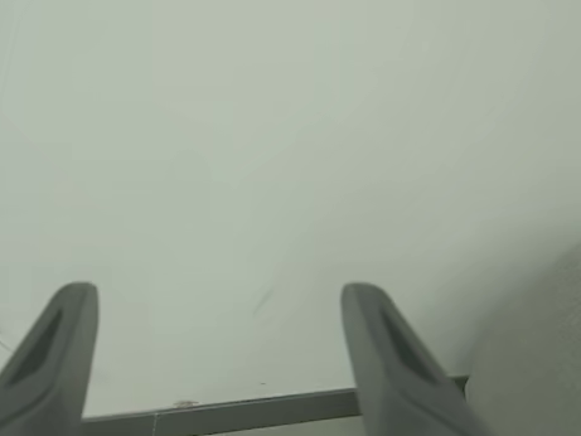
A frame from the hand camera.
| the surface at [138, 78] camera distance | 44 cm |
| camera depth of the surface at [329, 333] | 66 cm |
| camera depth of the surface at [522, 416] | 57 cm |
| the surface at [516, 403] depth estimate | 58 cm |
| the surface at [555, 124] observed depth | 60 cm |
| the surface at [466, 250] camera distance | 66 cm |
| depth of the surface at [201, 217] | 53 cm |
